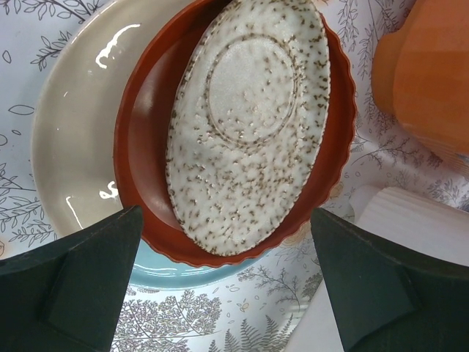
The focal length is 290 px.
**Question:** Looking down from my wrist, is the plate located at 72,130 off to my left? Yes or no?
**Answer:** yes

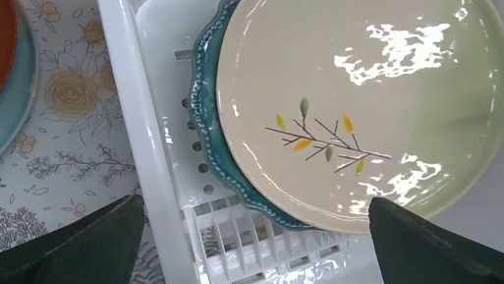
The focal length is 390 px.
**Question:** Looking down from my wrist, is the teal plate located at 202,109 off to my left? Yes or no?
**Answer:** yes

